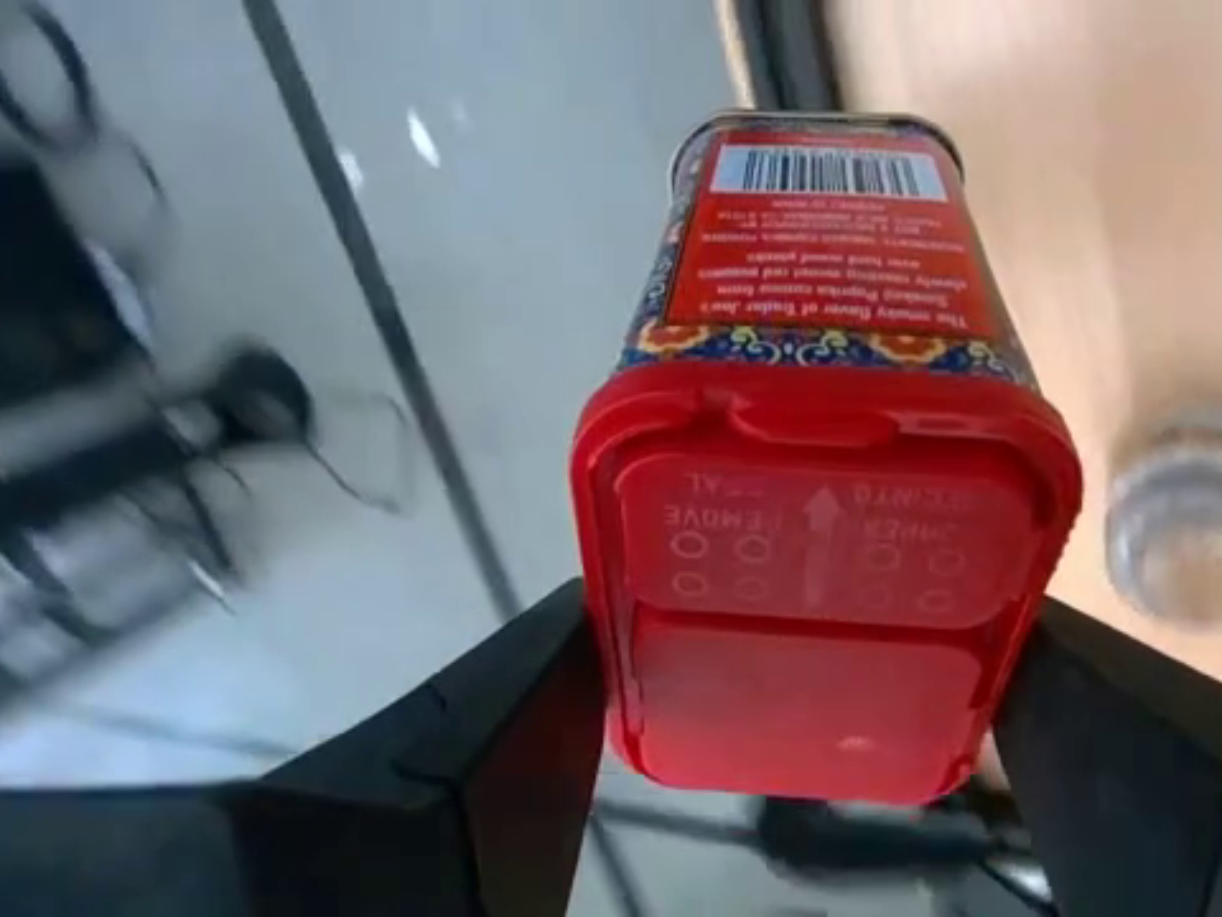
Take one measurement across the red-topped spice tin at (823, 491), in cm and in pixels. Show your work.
True size ~ 9.5 cm
Edge pixels: (814, 798), (836, 116)
Apparent size = sqrt((836 - 814)**2 + (798 - 116)**2) = 682 px
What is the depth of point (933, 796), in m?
0.099
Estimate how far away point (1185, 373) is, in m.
0.224
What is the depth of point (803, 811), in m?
0.324
